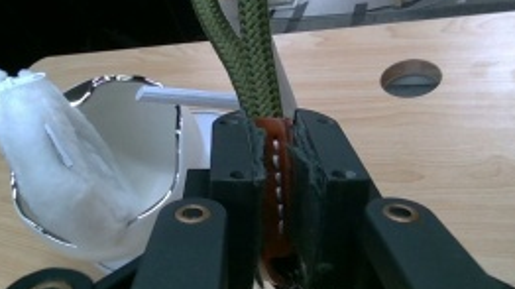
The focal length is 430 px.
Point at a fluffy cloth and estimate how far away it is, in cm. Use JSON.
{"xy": [77, 195], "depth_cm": 21.3}
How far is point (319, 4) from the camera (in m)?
1.72
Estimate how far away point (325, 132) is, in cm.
9.1
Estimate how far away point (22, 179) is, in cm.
21.0
